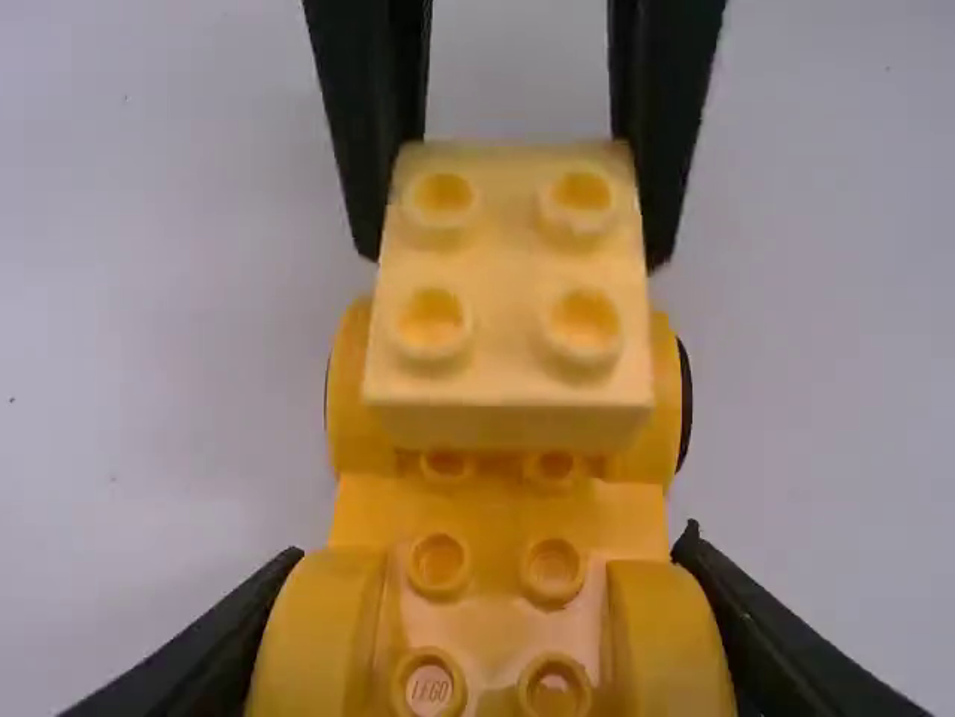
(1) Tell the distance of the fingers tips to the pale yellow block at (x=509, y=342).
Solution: 4.8 centimeters
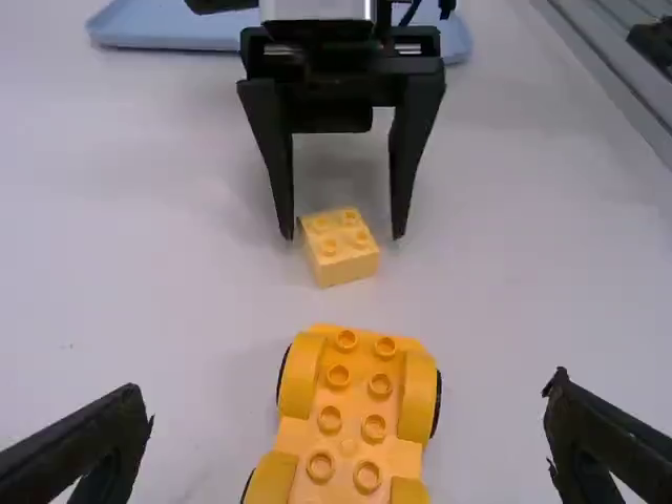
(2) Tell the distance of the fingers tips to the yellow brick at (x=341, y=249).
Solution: 11.9 centimeters
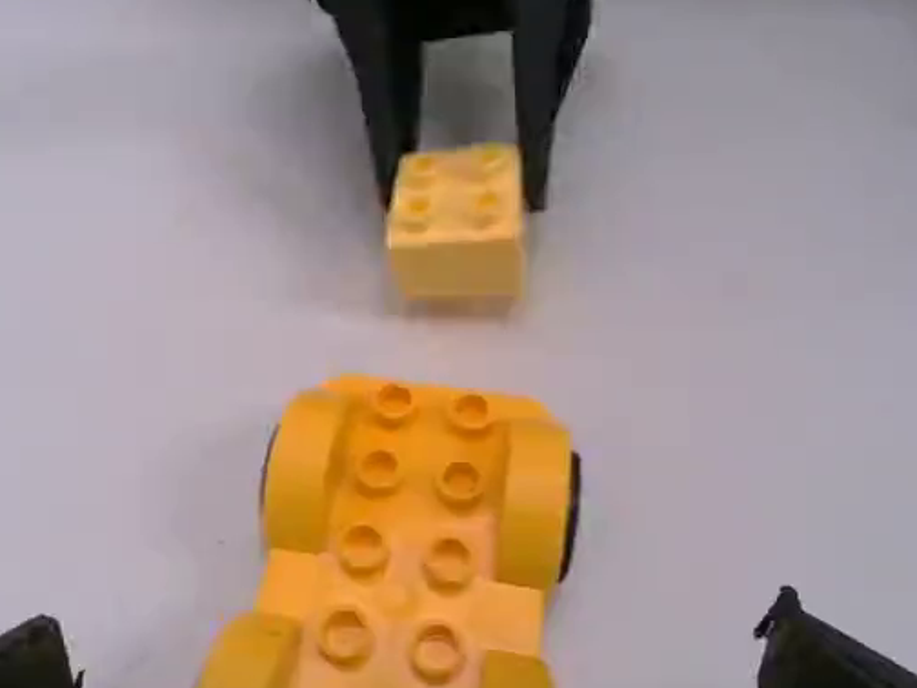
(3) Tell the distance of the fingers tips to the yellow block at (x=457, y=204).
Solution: 10.9 centimeters
